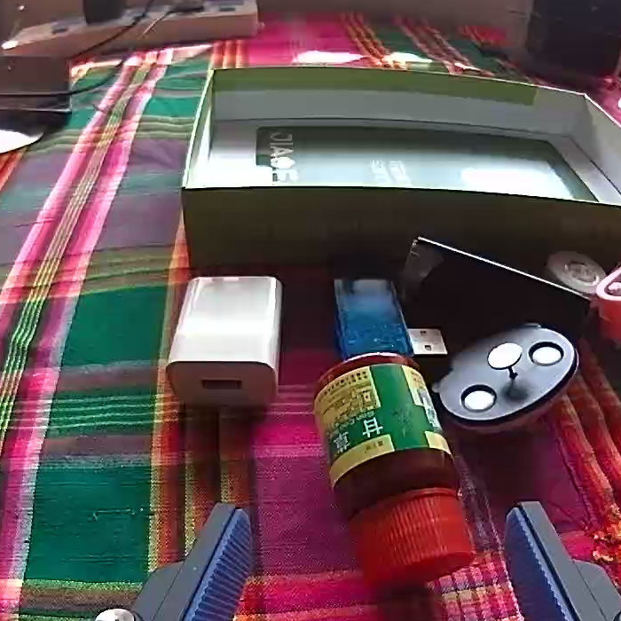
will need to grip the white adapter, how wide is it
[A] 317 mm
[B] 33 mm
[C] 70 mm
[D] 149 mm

[B]

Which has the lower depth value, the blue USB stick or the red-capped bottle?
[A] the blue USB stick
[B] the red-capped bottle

[B]

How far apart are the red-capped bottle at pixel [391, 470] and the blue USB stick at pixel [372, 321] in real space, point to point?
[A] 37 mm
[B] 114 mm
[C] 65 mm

[C]

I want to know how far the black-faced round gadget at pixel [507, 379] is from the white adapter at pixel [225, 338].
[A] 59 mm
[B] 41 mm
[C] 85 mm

[C]

